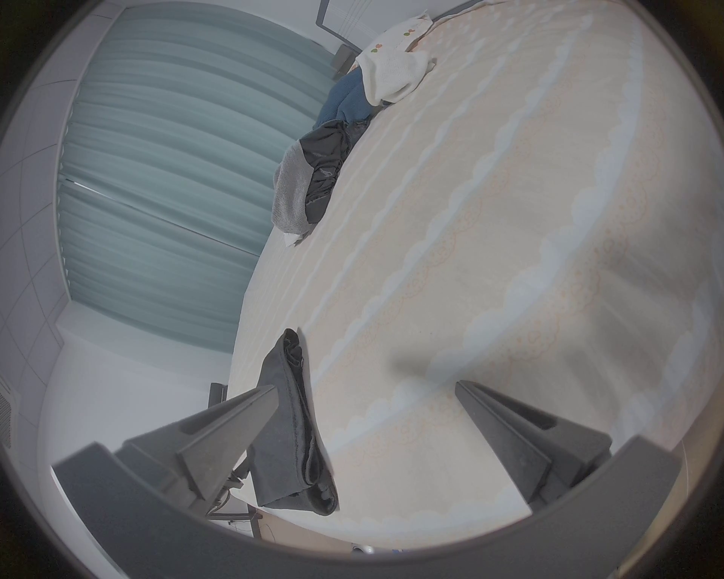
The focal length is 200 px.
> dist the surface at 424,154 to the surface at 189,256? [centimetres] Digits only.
203.0
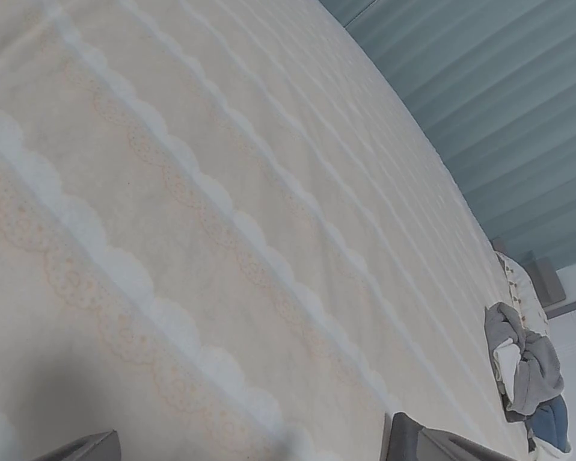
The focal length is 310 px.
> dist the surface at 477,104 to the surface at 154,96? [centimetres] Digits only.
152.5
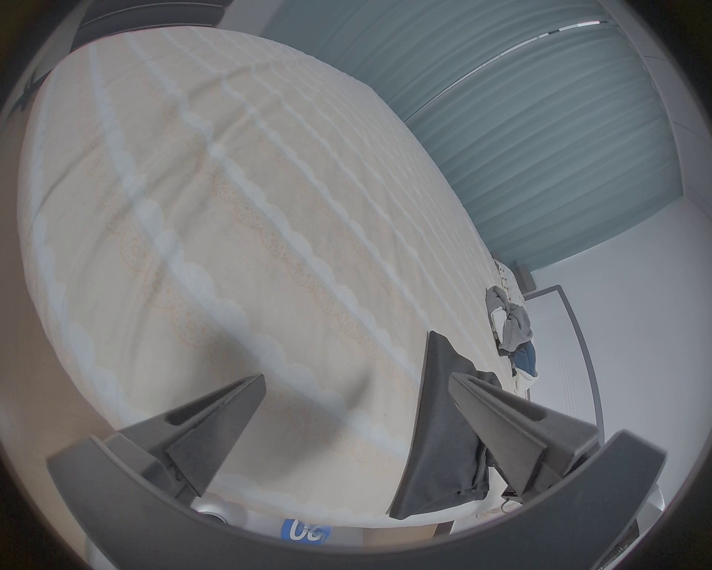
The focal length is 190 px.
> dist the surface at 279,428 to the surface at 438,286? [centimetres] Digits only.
29.2
